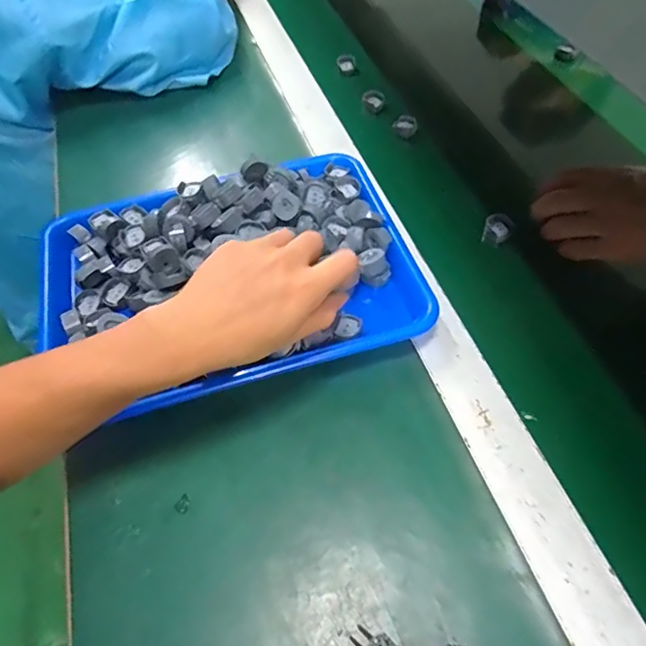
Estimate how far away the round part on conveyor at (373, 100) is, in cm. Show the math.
Endpoints: (374, 89), (374, 115)
True size ~ 3.4 cm
Size in the image = 115 - 89 = 26 px
Focal length ~ 510 px
Distance = focal length * true size / size in the image = 510 * 3.4 / 26 = 66.7 cm
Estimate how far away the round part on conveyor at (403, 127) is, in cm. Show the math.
Endpoints: (397, 135), (414, 117)
True size ~ 3.1 cm
Size in the image = sqrt((414 - 397)**2 + (135 - 117)**2) = 25 px
Distance = focal length * true size / size in the image = 510 * 3.1 / 25 = 63.2 cm
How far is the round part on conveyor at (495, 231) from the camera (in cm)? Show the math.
Endpoints: (502, 213), (493, 245)
True size ~ 3.4 cm
Size in the image = sqrt((502 - 493)**2 + (245 - 213)**2) = 33 px
Distance = focal length * true size / size in the image = 510 * 3.4 / 33 = 52.5 cm
